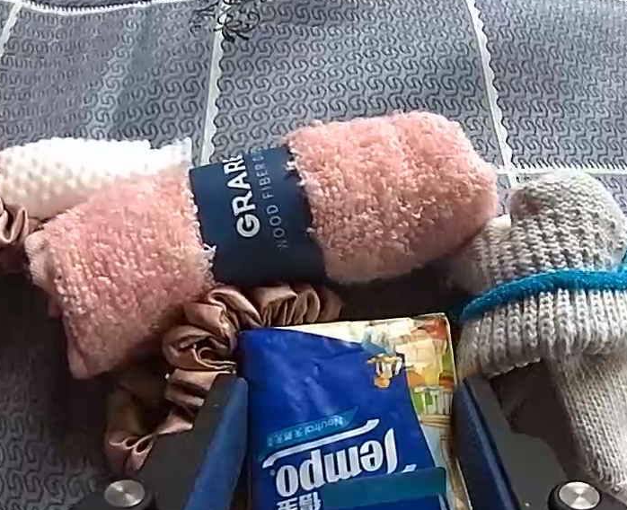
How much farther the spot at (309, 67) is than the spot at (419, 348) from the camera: 0.091 m.
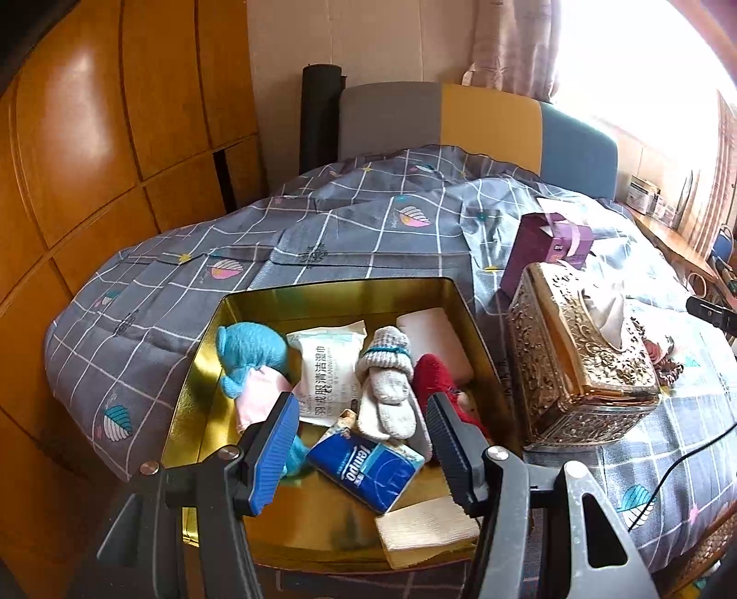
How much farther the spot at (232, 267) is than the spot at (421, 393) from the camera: 0.219 m.
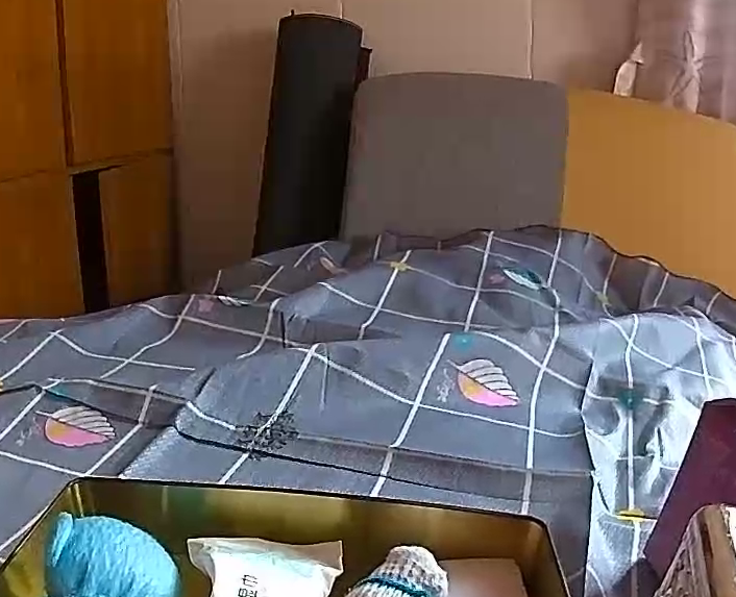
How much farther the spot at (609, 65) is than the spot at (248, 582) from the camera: 0.937 m.
